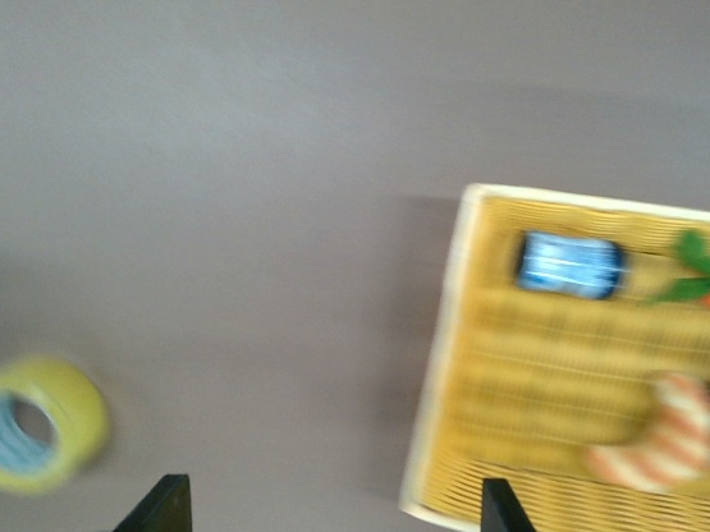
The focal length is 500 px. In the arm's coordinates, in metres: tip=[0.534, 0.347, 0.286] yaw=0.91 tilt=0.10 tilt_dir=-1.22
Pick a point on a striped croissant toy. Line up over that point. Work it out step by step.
Striped croissant toy: pixel (676, 450)
Going straight down, the gripper lands at: (375, 312)
Error right in the image ≈ 0.259 m
Error up in the image ≈ -0.113 m
Image right, in the arm's axes = (cos(yaw), sin(yaw)) = (cos(0.91), sin(0.91)) = (0.614, 0.790)
Image up, in the arm's axes = (-sin(yaw), cos(yaw)) = (-0.790, 0.614)
Move = error right · image right + error up · image up = 0.259 · (0.614, 0.790) + (-0.113) · (-0.790, 0.614) = (0.248, 0.135) m
Target = tip + move = (0.534, 0.347) + (0.248, 0.135) = (0.782, 0.482) m
Length of the move = √(0.248² + 0.135²) = 0.282 m
Lined up already (within 0.02 m)? 0.282 ≥ 0.02, so no
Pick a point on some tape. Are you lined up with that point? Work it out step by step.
Tape: pixel (10, 459)
Going straight down, the gripper lands at: (375, 312)
Error right in the image ≈ -0.336 m
Error up in the image ≈ -0.132 m
Image right, in the arm's axes = (cos(yaw), sin(yaw)) = (cos(0.91), sin(0.91)) = (0.614, 0.790)
Image up, in the arm's axes = (-sin(yaw), cos(yaw)) = (-0.790, 0.614)
Move = error right · image right + error up · image up = -0.336 · (0.614, 0.790) + (-0.132) · (-0.790, 0.614) = (-0.102, -0.346) m
Target = tip + move = (0.534, 0.347) + (-0.102, -0.346) = (0.432, 0.001) m
Length of the move = √((-0.102)² + (-0.346)²) = 0.361 m
Lined up (within 0.02 m)? 0.361 ≥ 0.02, so no
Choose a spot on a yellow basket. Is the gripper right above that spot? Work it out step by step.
Yellow basket: pixel (537, 377)
Going straight down, the gripper lands at: (375, 312)
Error right in the image ≈ 0.148 m
Error up in the image ≈ -0.060 m
Image right, in the arm's axes = (cos(yaw), sin(yaw)) = (cos(0.91), sin(0.91)) = (0.614, 0.790)
Image up, in the arm's axes = (-sin(yaw), cos(yaw)) = (-0.790, 0.614)
Move = error right · image right + error up · image up = 0.148 · (0.614, 0.790) + (-0.060) · (-0.790, 0.614) = (0.138, 0.080) m
Target = tip + move = (0.534, 0.347) + (0.138, 0.080) = (0.672, 0.427) m
Length of the move = √(0.138² + 0.080²) = 0.160 m
Lined up (within 0.02 m)? 0.160 ≥ 0.02, so no
